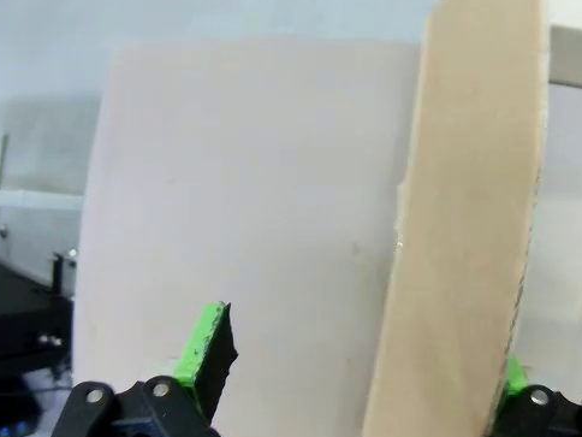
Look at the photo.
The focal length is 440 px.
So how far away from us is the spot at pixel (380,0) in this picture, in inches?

46.0 inches.

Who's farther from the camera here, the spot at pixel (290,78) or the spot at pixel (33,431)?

The spot at pixel (33,431).

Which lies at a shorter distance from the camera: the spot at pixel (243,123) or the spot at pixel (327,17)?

The spot at pixel (243,123).

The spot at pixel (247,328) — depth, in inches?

14.8 inches.

